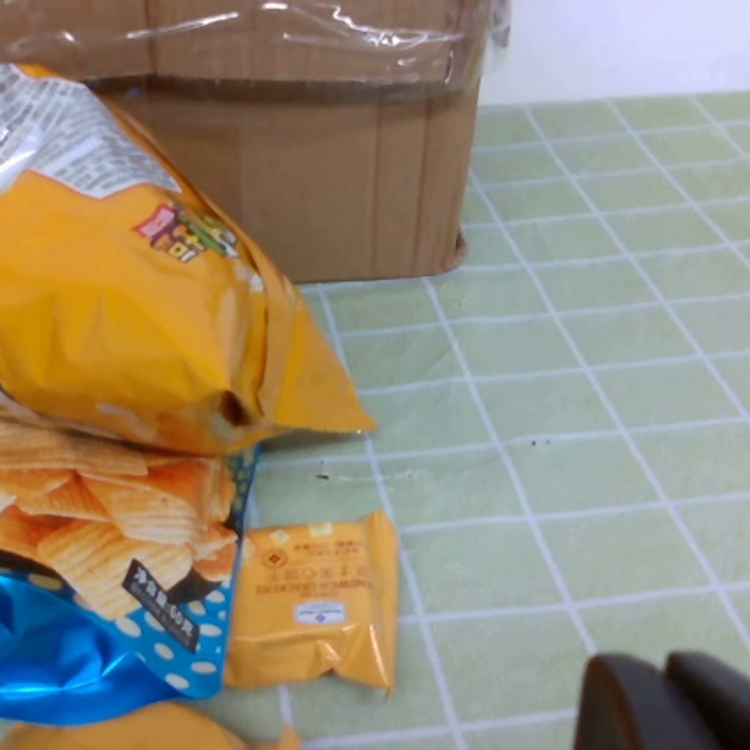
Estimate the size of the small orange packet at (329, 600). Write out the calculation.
Actual size: about 4.9 cm
Opposite edges: (234, 598), (396, 602)
Size in pixels = sqrt((396 - 234)^2 + (602 - 598)^2) = 162 px
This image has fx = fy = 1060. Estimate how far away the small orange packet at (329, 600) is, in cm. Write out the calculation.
Distance = focal length * actual size / size in pixels = 1060 * 4.9 / 162 = 32.1 cm
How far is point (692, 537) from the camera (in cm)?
36.2
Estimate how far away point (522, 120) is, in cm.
60.3
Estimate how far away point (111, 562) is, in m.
0.275
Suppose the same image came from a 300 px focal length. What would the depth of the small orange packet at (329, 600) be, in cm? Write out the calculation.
Distance = focal length * actual size / size in pixels = 300 * 4.9 / 162 = 9.1 cm
